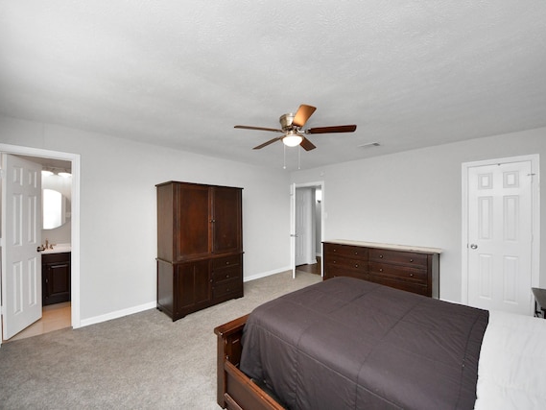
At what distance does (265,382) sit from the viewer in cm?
169

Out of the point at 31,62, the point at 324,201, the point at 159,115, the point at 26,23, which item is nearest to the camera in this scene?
the point at 26,23

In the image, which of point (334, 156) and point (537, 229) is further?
point (334, 156)

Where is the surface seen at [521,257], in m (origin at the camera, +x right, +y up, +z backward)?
(3.21, -0.68, -3.18)

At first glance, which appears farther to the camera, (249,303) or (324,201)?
(324,201)

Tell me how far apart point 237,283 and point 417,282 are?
2738 mm

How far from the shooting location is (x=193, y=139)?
3.33 meters

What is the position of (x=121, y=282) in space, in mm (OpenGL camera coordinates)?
(-2136, -1091, -3236)

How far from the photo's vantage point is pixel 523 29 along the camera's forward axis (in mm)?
1394

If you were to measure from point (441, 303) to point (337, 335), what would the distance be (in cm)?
111

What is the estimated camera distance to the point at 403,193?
13.6 ft

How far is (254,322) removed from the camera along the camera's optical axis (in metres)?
1.77

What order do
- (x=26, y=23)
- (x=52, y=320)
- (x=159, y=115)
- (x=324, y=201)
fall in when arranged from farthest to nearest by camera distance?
(x=324, y=201) → (x=52, y=320) → (x=159, y=115) → (x=26, y=23)

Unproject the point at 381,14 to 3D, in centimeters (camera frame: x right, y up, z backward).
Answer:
(57, 100, -127)

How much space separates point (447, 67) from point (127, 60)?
226cm

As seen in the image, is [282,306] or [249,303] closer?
[282,306]

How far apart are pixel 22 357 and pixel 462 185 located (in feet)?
18.7

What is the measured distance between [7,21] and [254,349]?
2.50m

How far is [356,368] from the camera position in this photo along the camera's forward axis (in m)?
1.23

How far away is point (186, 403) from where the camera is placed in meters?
1.77

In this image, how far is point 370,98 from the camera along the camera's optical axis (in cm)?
221

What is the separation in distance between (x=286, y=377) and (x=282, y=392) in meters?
0.11

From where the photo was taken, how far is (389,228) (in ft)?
14.1
